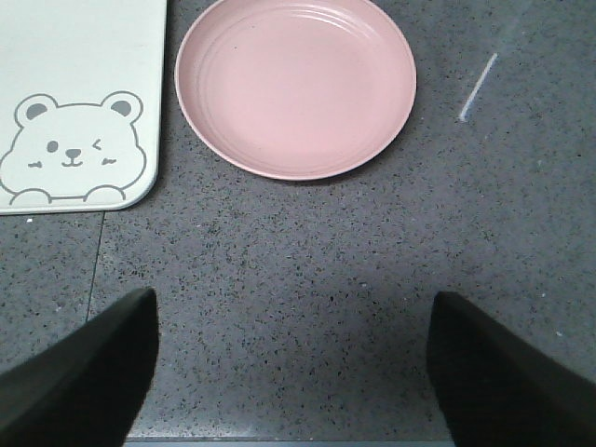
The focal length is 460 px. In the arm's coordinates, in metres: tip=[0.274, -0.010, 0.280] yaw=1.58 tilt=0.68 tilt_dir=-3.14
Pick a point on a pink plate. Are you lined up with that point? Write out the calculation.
Pink plate: at (296, 88)
Going straight down, the gripper lands at: (289, 347)
Gap right in the image ≈ 0.002 m
Gap up in the image ≈ 0.215 m
Image right, in the arm's axes = (cos(yaw), sin(yaw)) = (cos(1.58), sin(1.58)) = (-0.009, 1.000)
Image up, in the arm's axes = (-sin(yaw), cos(yaw)) = (-1.000, -0.009)
Move = gap right * image right + gap up * image up = 0.002 * (-0.009, 1.000) + 0.215 * (-1.000, -0.009) = (-0.215, 0.000) m
New position = tip + move = (0.274, -0.010) + (-0.215, 0.000) = (0.059, -0.010) m
Distance to move = sqrt((-0.215)^2 + 0.000^2) = 0.215 m
Lined up (within 0.02 m)? 0.215 >= 0.02, so no
